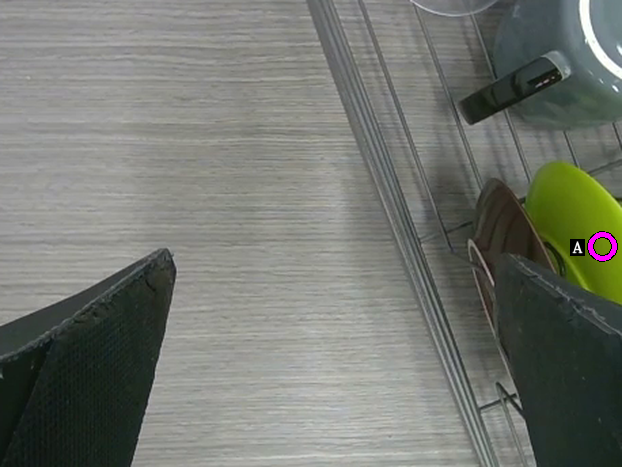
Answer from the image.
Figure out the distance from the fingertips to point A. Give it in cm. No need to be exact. 12 centimeters, roughly.
